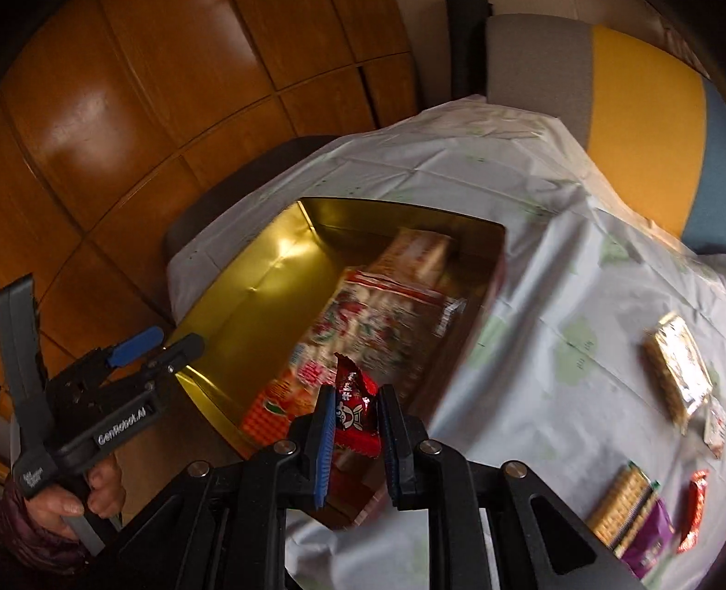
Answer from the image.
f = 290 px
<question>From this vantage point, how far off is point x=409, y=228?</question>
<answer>31.4 cm</answer>
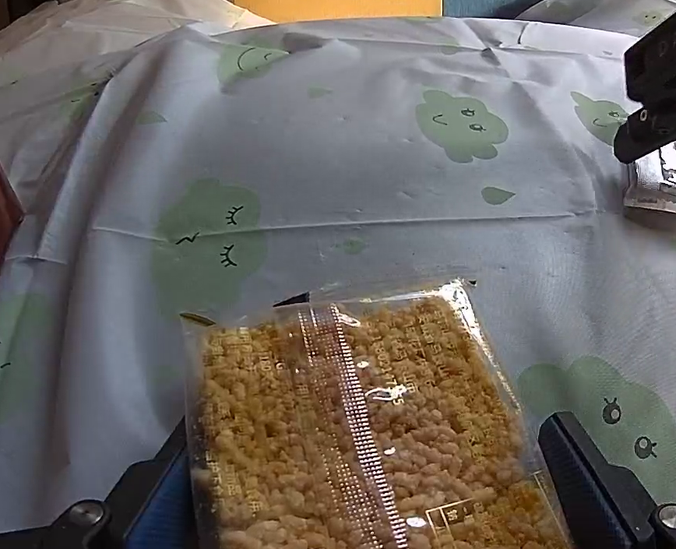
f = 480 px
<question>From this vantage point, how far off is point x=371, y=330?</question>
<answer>11.5 cm</answer>
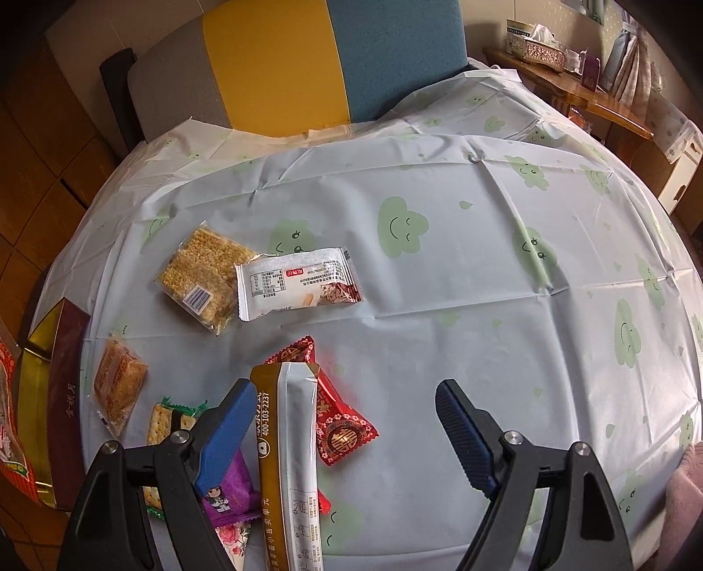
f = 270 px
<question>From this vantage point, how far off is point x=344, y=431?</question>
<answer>14.8 cm</answer>
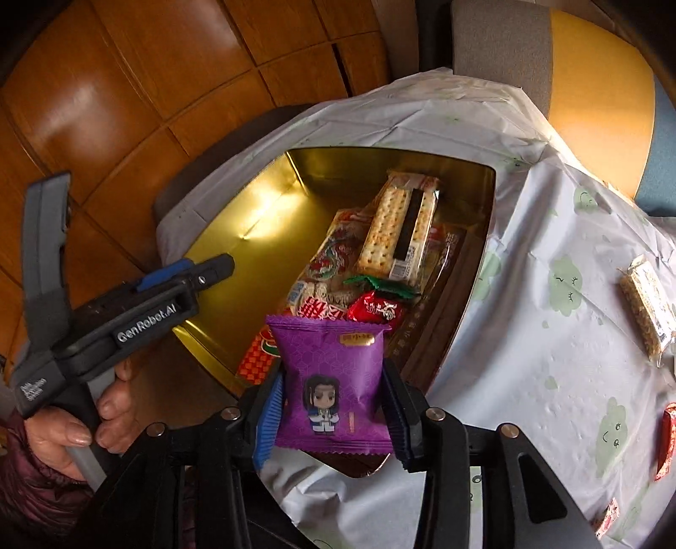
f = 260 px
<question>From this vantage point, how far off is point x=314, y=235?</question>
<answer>28.5 cm</answer>
